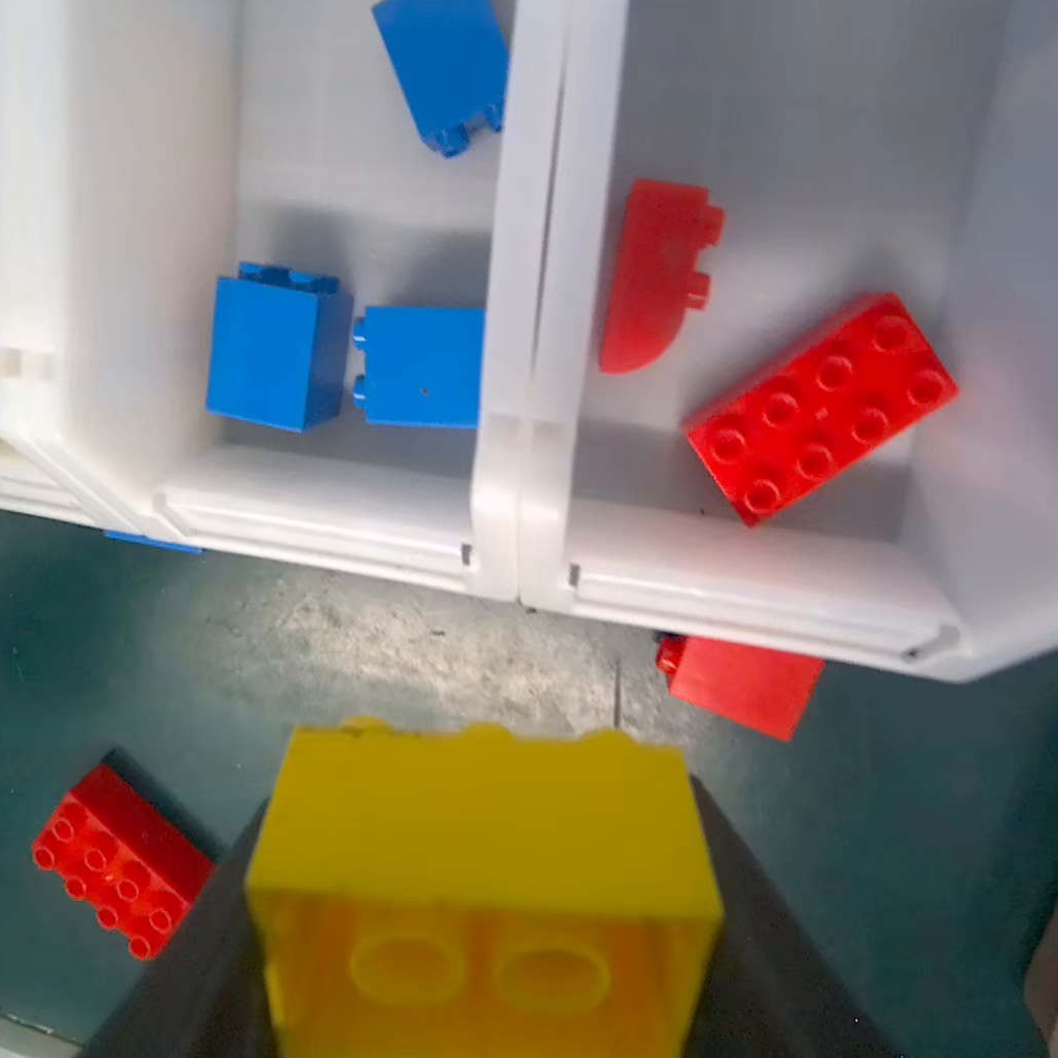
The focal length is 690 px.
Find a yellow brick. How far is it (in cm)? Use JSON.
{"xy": [483, 889], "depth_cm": 6.6}
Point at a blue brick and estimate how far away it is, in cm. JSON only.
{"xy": [435, 21], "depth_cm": 19.6}
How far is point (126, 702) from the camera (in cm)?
27.3
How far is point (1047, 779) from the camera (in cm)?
21.5
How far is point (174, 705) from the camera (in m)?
0.269
